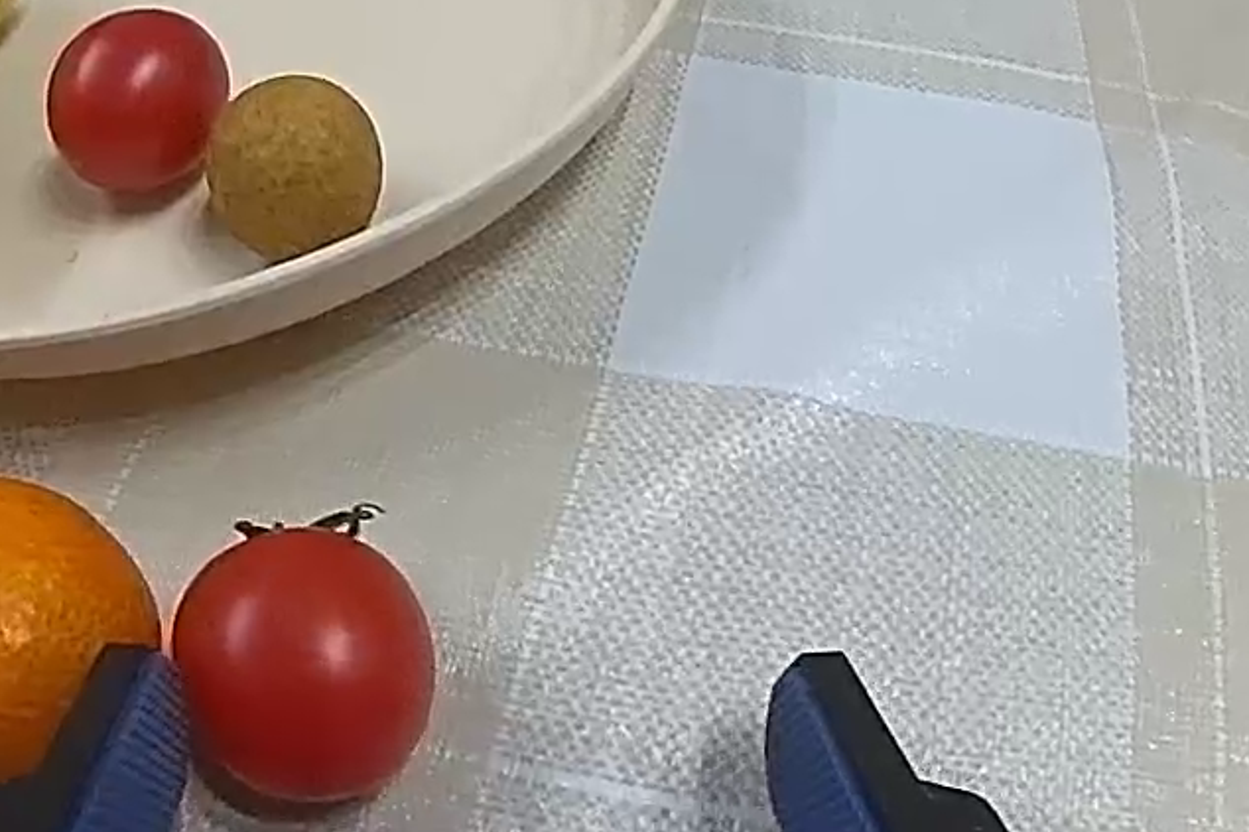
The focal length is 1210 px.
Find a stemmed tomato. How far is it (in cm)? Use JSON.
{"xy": [306, 661], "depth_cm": 12.8}
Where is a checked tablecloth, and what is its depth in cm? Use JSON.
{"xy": [1007, 280], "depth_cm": 18.7}
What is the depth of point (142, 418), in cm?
18.4
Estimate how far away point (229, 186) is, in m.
0.183
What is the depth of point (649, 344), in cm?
18.4
